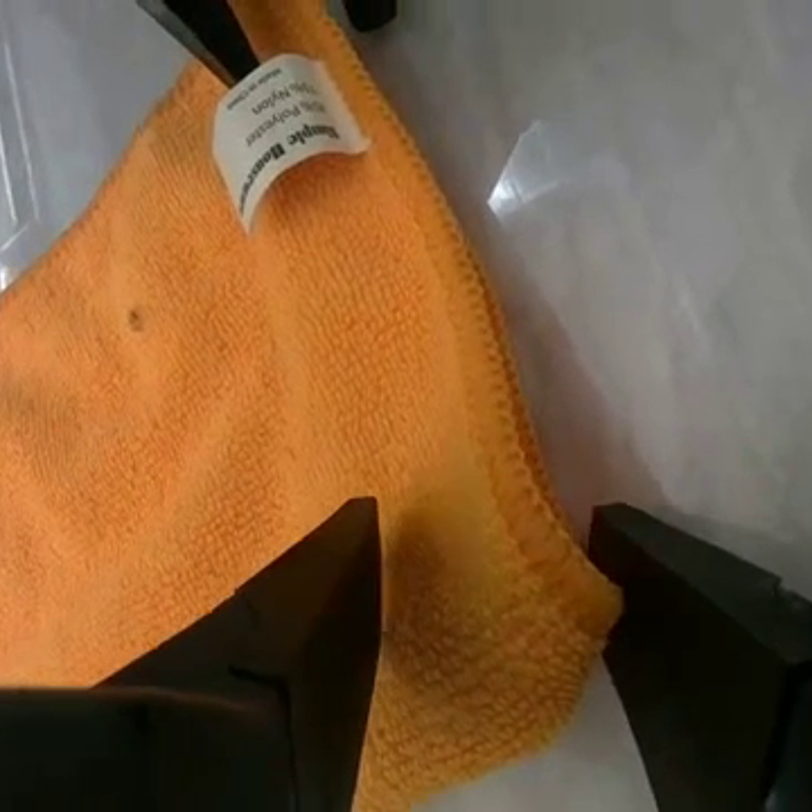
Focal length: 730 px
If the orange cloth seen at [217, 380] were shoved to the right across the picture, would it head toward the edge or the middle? the middle
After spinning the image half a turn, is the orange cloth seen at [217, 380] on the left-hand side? no
